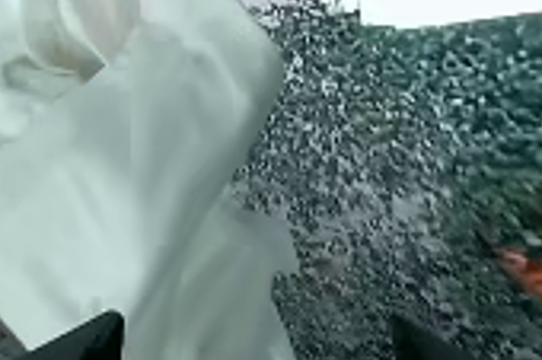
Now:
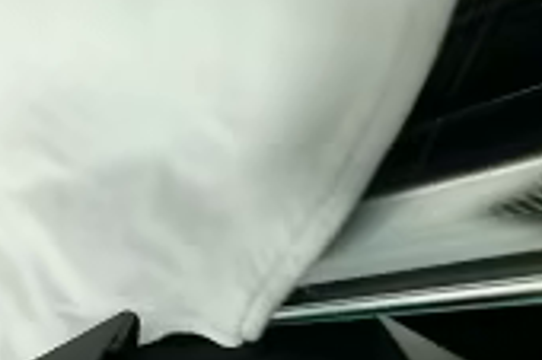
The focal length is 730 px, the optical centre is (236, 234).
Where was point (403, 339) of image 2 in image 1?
on the gripper
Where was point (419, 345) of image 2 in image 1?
on the gripper
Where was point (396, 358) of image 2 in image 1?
on the gripper
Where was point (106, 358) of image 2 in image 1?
on the gripper
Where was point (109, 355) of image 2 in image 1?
on the gripper
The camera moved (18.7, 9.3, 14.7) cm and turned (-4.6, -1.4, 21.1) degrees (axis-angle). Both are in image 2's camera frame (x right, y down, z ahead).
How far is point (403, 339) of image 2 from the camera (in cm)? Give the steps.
Match in image 1: it moves with the camera, so can't triangulate
Depth by eye ≈ 14.9 cm
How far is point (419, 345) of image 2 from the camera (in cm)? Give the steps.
Match in image 1: it moves with the camera, so can't triangulate
Depth by eye ≈ 14.6 cm
